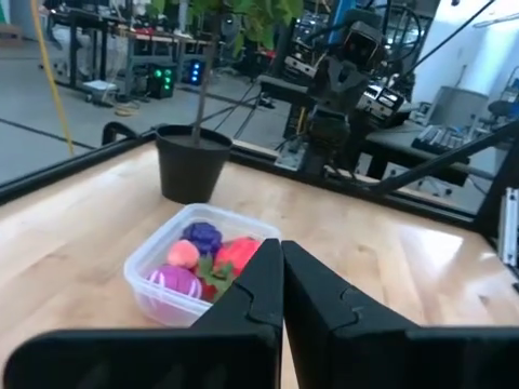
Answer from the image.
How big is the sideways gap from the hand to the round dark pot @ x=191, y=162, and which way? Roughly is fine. 4 in to the left.
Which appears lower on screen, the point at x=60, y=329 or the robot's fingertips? The point at x=60, y=329.
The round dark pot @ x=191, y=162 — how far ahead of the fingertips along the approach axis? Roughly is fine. Roughly 16 in.
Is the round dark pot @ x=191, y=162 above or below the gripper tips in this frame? Above.
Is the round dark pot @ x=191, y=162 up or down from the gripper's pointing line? Down.
